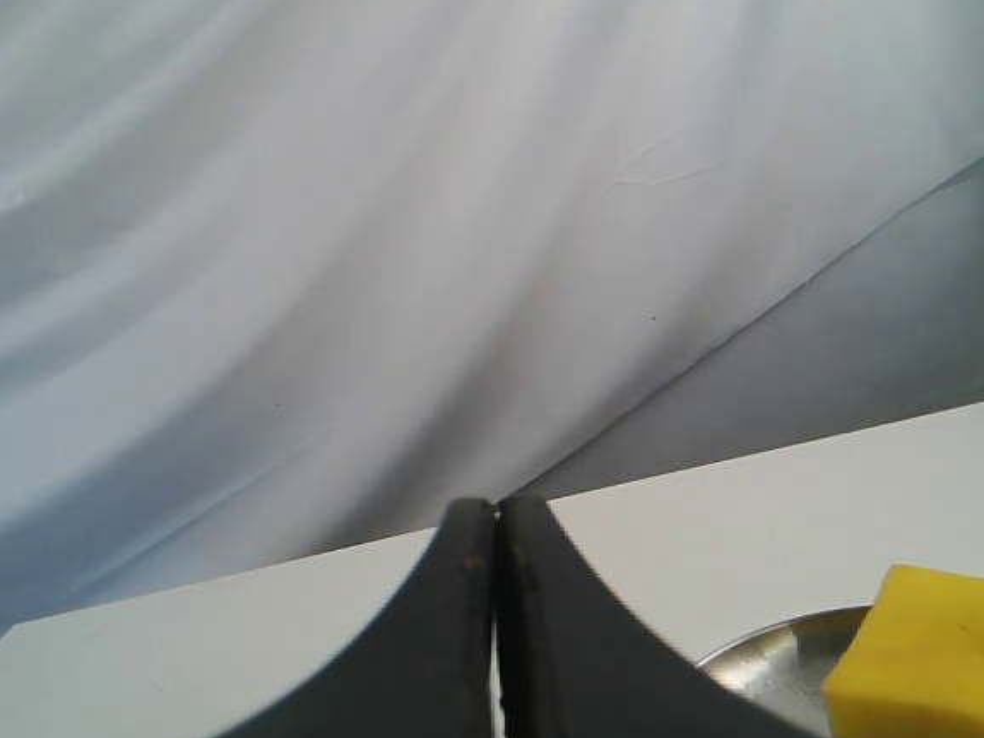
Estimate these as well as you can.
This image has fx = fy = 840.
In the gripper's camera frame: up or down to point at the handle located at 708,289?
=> no handle visible
Report the sponge located at 945,678's offset above or below the gripper's aim line in the gripper's own frame. Answer in millimeters. Digits only. Positive means down.
=> 69
